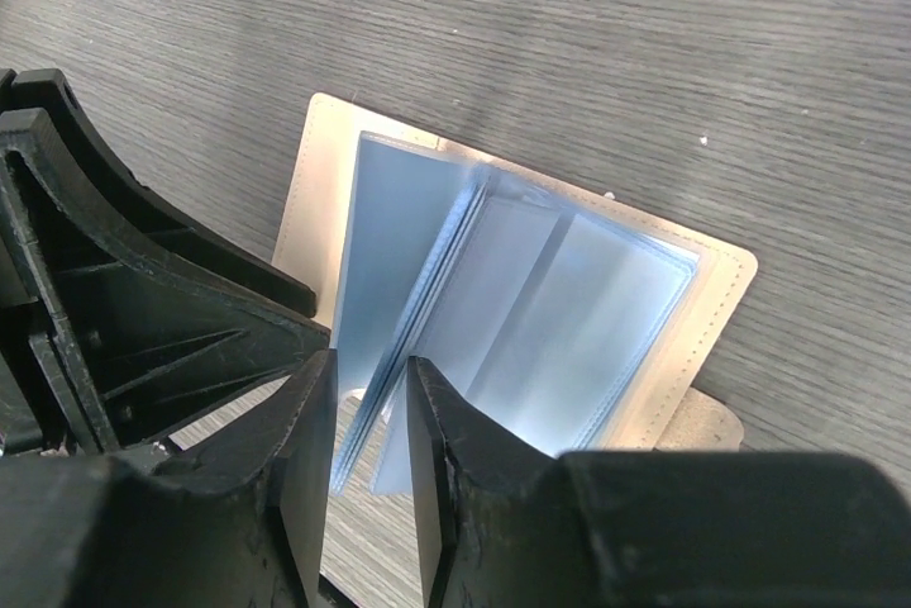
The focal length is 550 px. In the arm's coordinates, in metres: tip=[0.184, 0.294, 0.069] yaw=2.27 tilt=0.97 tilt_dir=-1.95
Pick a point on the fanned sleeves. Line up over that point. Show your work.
Fanned sleeves: pixel (509, 291)
Where the gripper would land: (373, 366)
Gap right in the image ≈ 0.022 m
Gap up in the image ≈ 0.020 m
Image right, in the arm's axes = (cos(yaw), sin(yaw)) = (cos(2.27), sin(2.27)) = (-0.644, 0.765)
Image up, in the arm's axes = (-sin(yaw), cos(yaw)) = (-0.765, -0.644)
Move = gap right × image right + gap up × image up = 0.022 × (-0.644, 0.765) + 0.020 × (-0.765, -0.644) = (-0.029, 0.004) m
New position = tip + move = (0.184, 0.294) + (-0.029, 0.004) = (0.155, 0.298) m
Length of the move = √((-0.029)² + 0.004²) = 0.029 m
Lined up before the move (within 0.02 m)? 0.029 ≥ 0.02, so no
